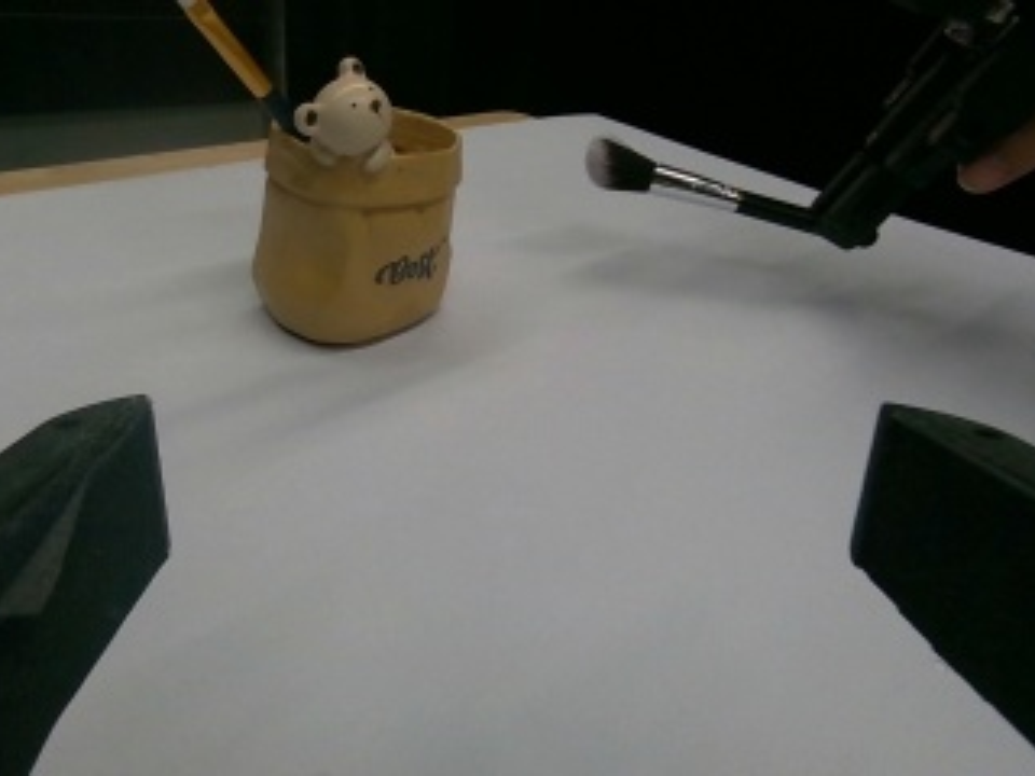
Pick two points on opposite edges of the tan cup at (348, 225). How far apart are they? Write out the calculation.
True size ~ 7.5 cm
Endpoints: (262, 215), (449, 237)
Apparent size = sqrt((449 - 262)**2 + (237 - 215)**2) = 188 px
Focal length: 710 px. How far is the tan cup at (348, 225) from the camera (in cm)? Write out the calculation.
Distance = focal length * true size / apparent size = 710 * 7.5 / 188 = 28.3 cm
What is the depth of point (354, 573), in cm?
19.3
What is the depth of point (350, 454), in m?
0.234
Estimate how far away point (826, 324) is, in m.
0.351
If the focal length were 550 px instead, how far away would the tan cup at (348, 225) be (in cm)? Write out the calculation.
Distance = focal length * true size / apparent size = 550 * 7.5 / 188 = 21.9 cm
